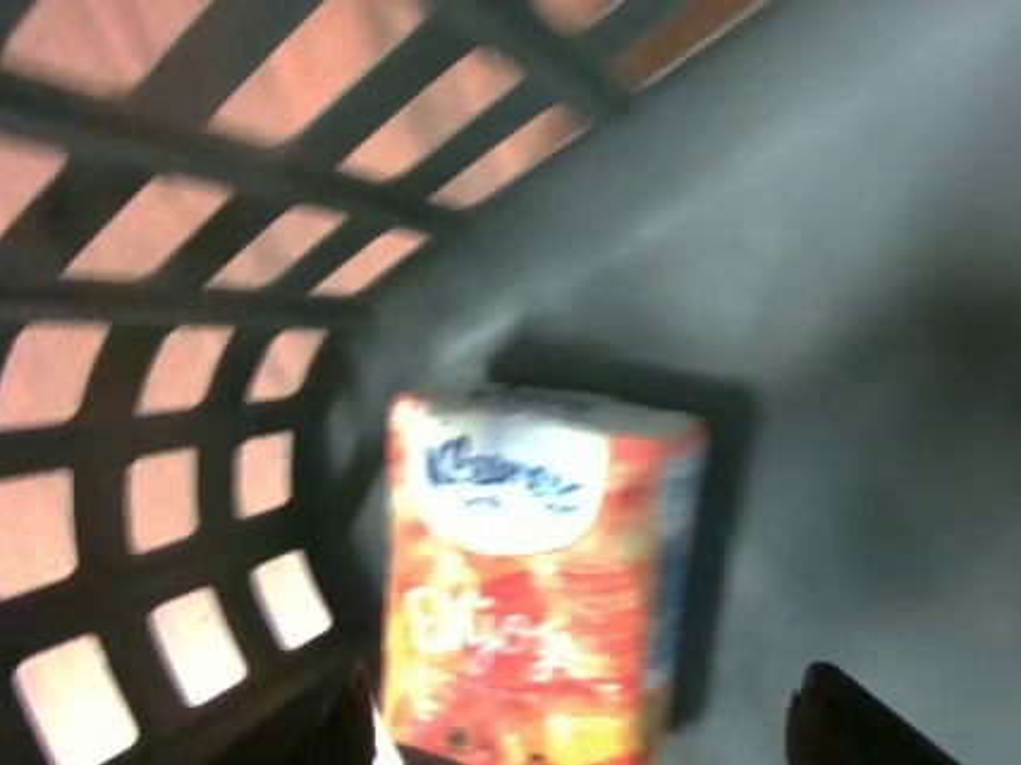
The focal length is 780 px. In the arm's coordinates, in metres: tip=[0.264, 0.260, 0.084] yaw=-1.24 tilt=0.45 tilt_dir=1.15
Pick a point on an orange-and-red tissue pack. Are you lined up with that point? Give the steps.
Orange-and-red tissue pack: at (536, 601)
Where the gripper would land: (646, 604)
Gap right in the picture ≈ -0.018 m
Gap up in the picture ≈ -0.001 m
Picture right, in the arm's axes = (cos(yaw), sin(yaw)) = (cos(-1.24), sin(-1.24)) = (0.325, -0.946)
Picture up, in the arm's axes = (-sin(yaw), cos(yaw)) = (0.946, 0.325)
Move = gap right × picture right + gap up × picture up = -0.018 × (0.325, -0.946) + (-0.001) × (0.946, 0.325) = (-0.007, 0.017) m
New position = tip + move = (0.264, 0.260) + (-0.007, 0.017) = (0.257, 0.277) m
Distance to move = √((-0.007)² + 0.017²) = 0.018 m
Lined up (within 0.02 m)? 0.018 < 0.02, so yes
